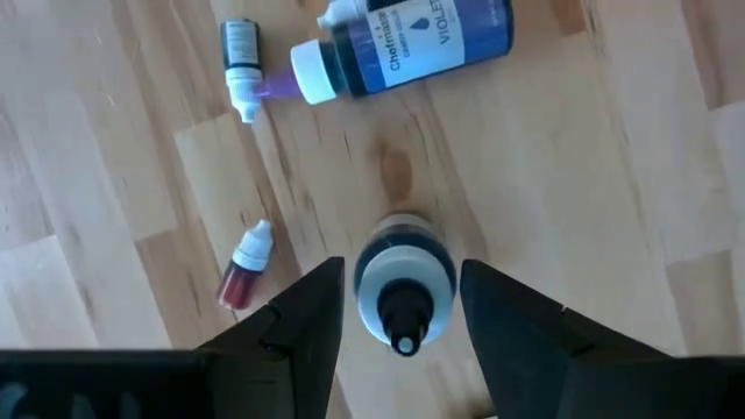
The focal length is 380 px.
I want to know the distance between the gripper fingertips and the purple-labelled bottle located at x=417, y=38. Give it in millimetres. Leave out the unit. 103
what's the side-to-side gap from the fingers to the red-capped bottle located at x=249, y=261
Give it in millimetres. 73 left
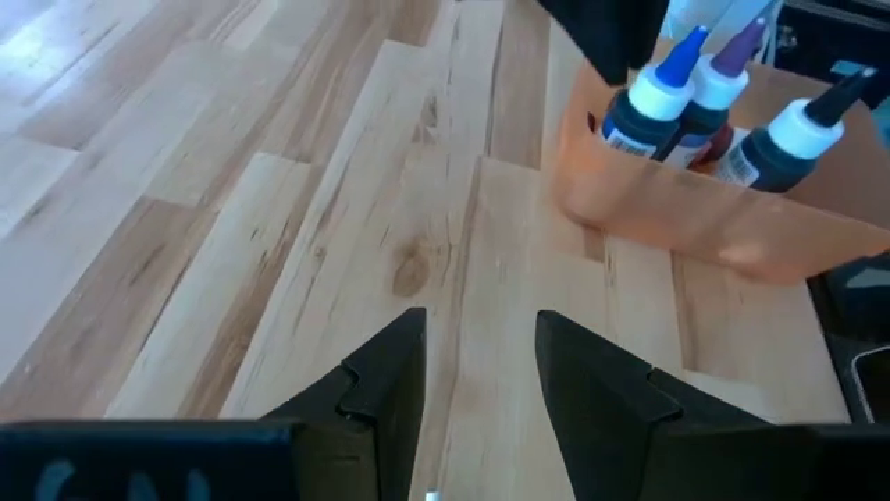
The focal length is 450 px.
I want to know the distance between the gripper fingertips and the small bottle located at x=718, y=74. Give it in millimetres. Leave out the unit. 196
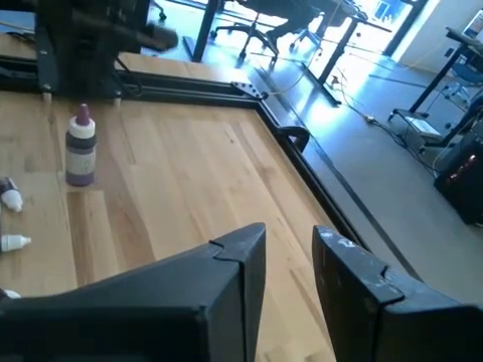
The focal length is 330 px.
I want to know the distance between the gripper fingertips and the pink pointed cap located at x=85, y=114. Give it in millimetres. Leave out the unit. 353
